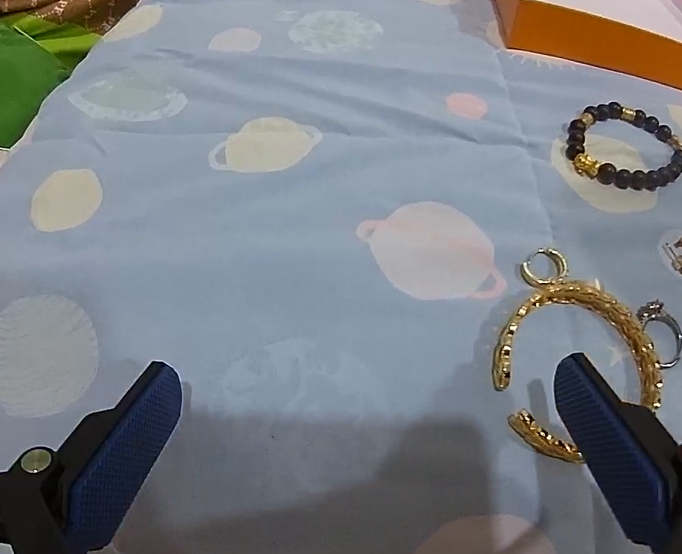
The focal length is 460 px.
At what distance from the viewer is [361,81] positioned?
20.1cm

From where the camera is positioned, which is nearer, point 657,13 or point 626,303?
point 626,303

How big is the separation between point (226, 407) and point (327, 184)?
88 mm

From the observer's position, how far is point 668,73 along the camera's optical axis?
0.662ft

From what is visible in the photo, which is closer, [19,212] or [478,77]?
[19,212]

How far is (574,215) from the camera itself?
0.161m

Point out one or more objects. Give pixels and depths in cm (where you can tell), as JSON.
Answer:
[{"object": "black bead bracelet", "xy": [623, 149]}, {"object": "empty orange box", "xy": [623, 42], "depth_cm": 19.5}]

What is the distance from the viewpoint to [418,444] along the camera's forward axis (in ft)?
0.398

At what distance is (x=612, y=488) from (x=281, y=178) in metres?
0.148

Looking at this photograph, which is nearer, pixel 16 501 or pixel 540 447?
pixel 16 501

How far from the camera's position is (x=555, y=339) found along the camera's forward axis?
136 millimetres

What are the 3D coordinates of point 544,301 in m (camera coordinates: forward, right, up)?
(0.142, 0.067, -0.009)

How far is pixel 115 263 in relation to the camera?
150 millimetres

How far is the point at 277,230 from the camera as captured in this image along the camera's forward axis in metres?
0.158

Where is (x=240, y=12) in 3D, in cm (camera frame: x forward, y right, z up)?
(24.1, -6.3, 15.9)

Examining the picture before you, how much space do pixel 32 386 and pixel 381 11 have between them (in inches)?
10.20

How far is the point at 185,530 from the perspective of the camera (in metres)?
0.108

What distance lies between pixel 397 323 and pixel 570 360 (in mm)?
54
